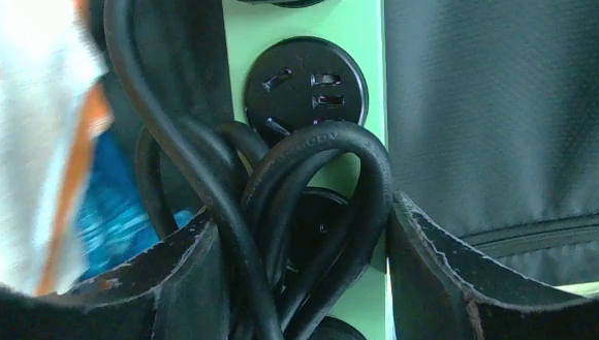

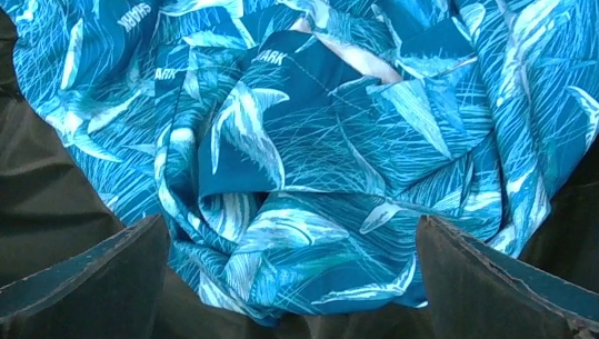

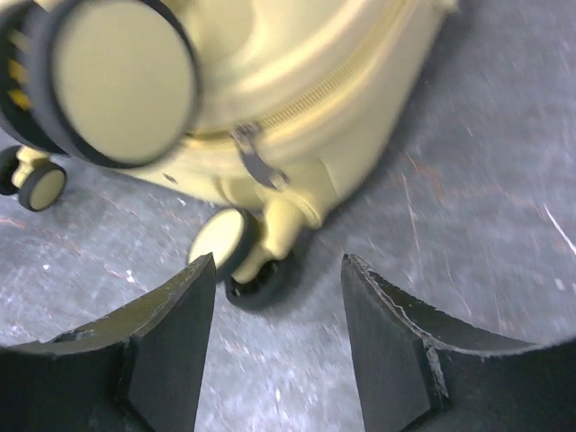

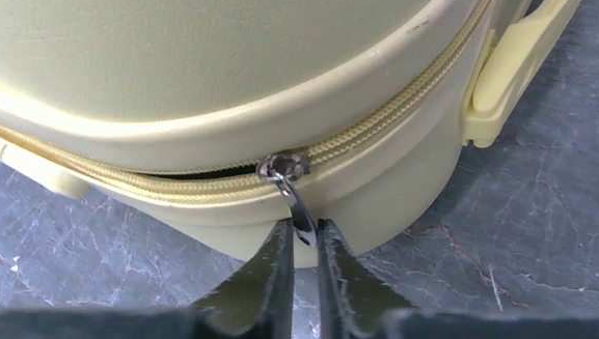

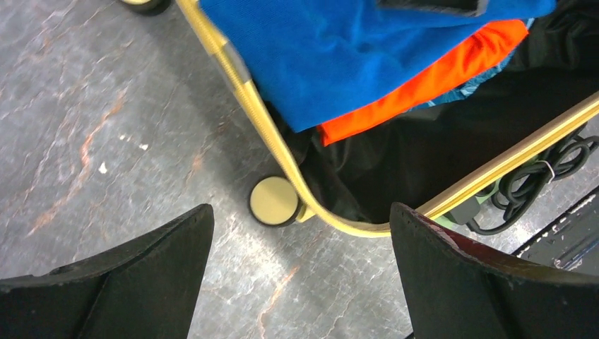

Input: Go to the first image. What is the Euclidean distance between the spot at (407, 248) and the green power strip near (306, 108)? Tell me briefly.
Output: Somewhere around 47 millimetres.
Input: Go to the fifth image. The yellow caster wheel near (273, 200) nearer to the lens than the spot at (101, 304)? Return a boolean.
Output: False
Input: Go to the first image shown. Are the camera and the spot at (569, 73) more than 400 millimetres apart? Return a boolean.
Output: False
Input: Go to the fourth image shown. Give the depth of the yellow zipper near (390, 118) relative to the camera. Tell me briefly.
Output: Maybe 127 millimetres.
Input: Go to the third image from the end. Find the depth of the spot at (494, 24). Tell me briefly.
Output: Depth: 329 millimetres.
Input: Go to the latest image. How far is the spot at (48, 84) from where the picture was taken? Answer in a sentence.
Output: The camera is 306 millimetres from the spot at (48, 84).
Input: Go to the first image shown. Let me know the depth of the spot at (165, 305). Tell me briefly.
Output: Roughly 66 millimetres.
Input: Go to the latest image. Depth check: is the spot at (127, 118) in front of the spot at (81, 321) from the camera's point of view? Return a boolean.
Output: False
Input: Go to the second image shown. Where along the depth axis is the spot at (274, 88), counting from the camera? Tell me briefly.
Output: Roughly 263 millimetres.
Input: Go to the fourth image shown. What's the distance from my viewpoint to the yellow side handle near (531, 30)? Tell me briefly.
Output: About 177 millimetres from the camera.
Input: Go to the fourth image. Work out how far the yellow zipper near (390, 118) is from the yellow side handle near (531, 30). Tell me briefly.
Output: approx 93 millimetres
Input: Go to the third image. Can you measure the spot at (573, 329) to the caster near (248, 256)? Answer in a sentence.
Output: It's about 176 millimetres.
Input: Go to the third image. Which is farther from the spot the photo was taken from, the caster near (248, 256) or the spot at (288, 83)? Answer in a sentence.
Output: That would be the caster near (248, 256).
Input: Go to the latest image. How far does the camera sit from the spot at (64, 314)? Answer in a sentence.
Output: The camera is 56 millimetres from the spot at (64, 314).
